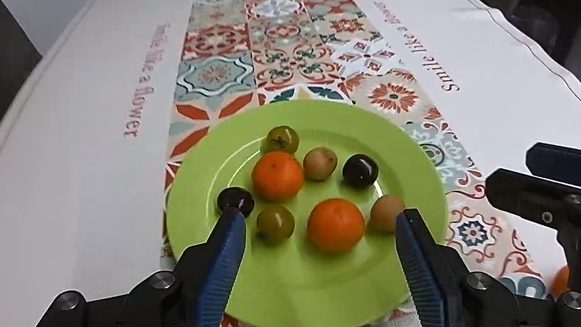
> Measure the width of the dark fruit near (359,171) from the image.
a: 2.8 centimetres
b: 6.2 centimetres
c: 0.6 centimetres
d: 1.3 centimetres
a
> width of the green fruit near (273,221)?
a: 2.7 centimetres
b: 5.3 centimetres
a
> Straight-line distance, the green plate near (295,289) to the dark fruit near (359,171)?
a: 3.1 centimetres
b: 5.7 centimetres
c: 10.5 centimetres
c
> Nearer to camera: the dark fruit near (359,171), or the green fruit near (273,221)?
a: the green fruit
b: the dark fruit
a
